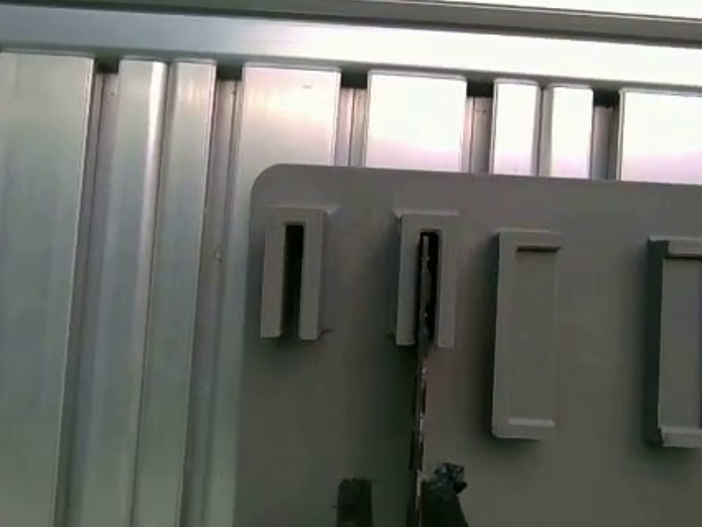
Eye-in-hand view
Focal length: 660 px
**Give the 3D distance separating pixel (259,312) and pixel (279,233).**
3.5 centimetres

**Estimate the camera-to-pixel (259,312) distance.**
19.8 centimetres

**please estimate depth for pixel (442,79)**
20.1 centimetres

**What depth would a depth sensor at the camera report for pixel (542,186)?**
19.4 centimetres

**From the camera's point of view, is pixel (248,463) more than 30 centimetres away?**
no

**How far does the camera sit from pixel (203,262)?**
20.4 centimetres

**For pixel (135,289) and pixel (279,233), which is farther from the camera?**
pixel (135,289)

